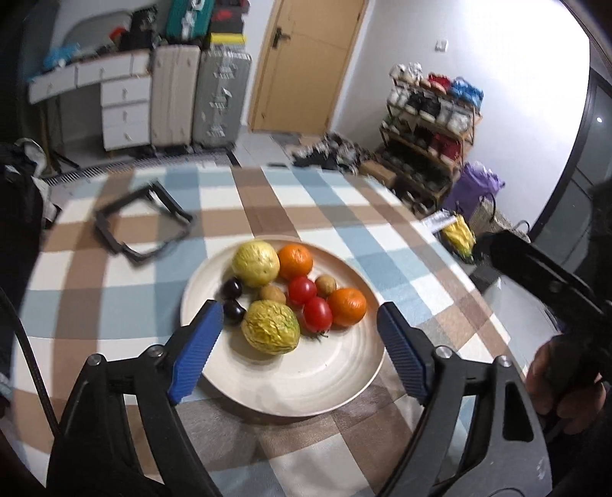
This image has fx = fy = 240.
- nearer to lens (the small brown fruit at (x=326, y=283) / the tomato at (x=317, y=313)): the tomato
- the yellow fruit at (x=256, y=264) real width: 2.0 inches
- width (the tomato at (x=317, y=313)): 1.2 inches
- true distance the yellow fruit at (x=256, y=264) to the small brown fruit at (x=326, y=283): 3.6 inches
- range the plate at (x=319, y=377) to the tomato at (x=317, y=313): 2.8 inches
